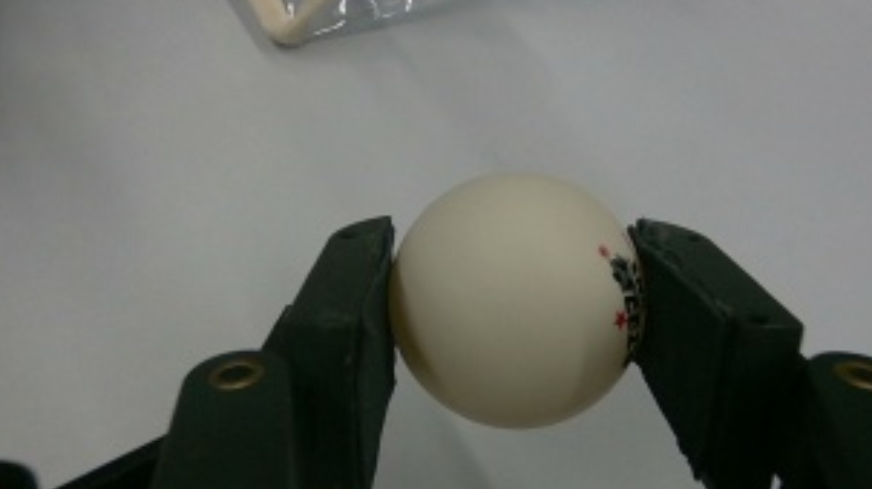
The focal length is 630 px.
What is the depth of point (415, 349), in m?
0.077
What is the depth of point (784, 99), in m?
0.214
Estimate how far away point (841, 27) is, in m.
0.235
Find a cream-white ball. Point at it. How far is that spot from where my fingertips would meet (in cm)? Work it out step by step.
Where the fingertips would meet: pixel (511, 268), depth ≈ 11.2 cm
Cream-white ball: pixel (513, 300), depth ≈ 7.0 cm
Forward = object depth - fingertip depth = 7.0 - 11.2 = -4.2 cm
Right of the fingertips ≈ -0.3 cm
Down from the fingertips ≈ 0.1 cm
Straight-line distance = sqrt(forward^2 + right^2 + down^2) = sqrt((-4.2)^2 + (-0.3)^2 + 0.1^2) = 4.2 cm
